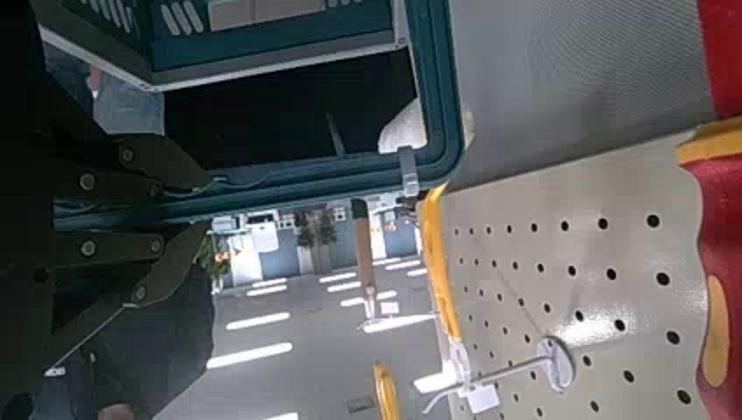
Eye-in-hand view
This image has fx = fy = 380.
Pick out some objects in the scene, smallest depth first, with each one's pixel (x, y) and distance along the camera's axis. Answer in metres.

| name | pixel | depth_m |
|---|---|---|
| yellow plastic object | [723, 139] | 0.081 |
| beige pegboard panel | [597, 254] | 0.219 |
| yellow plastic object | [431, 221] | 0.240 |
| white object | [480, 399] | 0.243 |
| white pegboard hook | [552, 356] | 0.263 |

